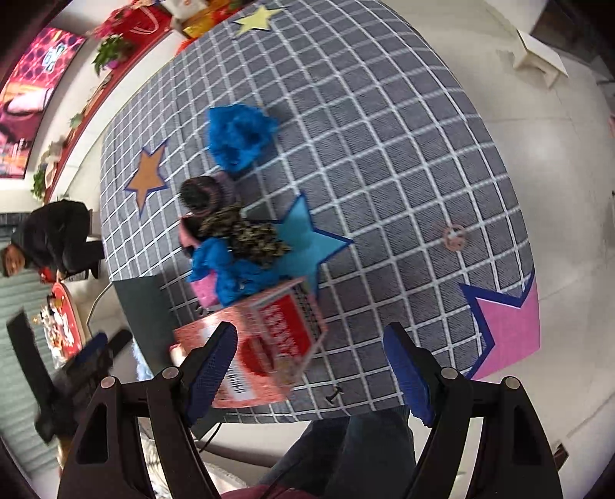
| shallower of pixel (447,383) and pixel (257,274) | Pixel (447,383) |
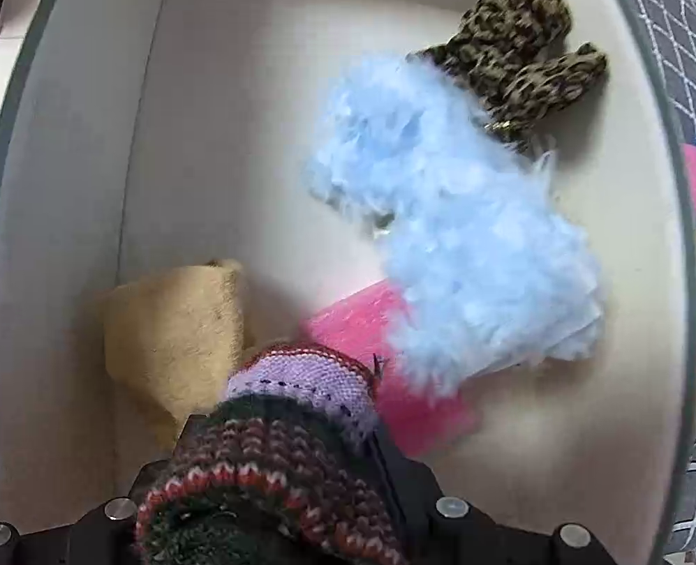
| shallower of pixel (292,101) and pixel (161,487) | Pixel (161,487) |
